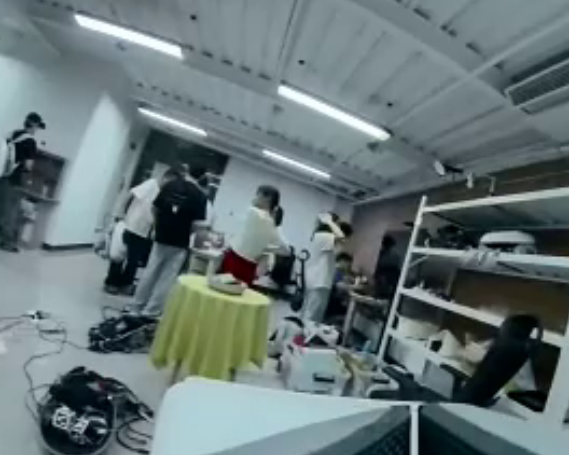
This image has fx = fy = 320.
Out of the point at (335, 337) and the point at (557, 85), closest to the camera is the point at (557, 85).
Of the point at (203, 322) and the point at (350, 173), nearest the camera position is the point at (203, 322).
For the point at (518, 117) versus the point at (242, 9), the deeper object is the point at (242, 9).
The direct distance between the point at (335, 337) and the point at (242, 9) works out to 3.09 metres.
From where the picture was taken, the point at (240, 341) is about 1.94 metres away.
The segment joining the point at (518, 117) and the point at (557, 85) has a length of 0.97 metres.
